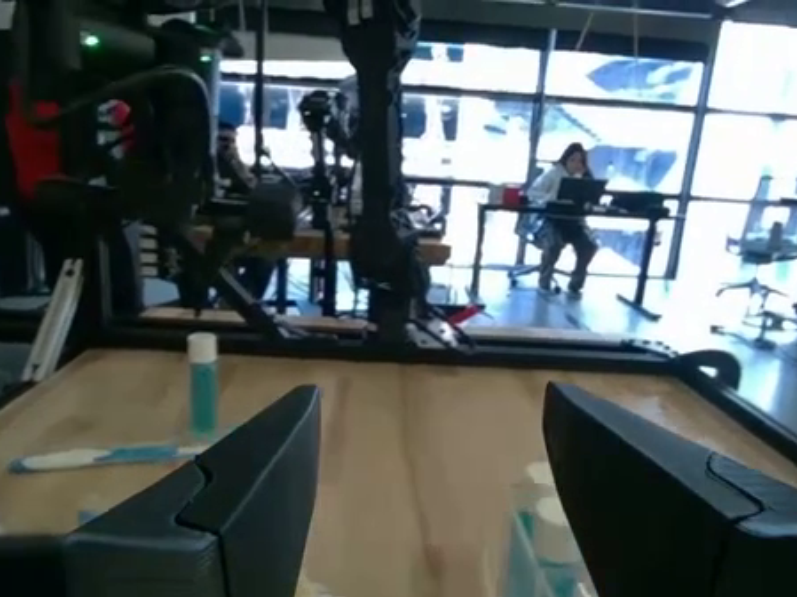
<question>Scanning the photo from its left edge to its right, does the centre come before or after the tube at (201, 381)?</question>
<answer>After</answer>
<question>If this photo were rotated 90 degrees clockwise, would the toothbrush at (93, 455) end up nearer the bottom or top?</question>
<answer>Top</answer>
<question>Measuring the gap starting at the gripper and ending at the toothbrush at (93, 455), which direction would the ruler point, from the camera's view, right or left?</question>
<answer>Left</answer>
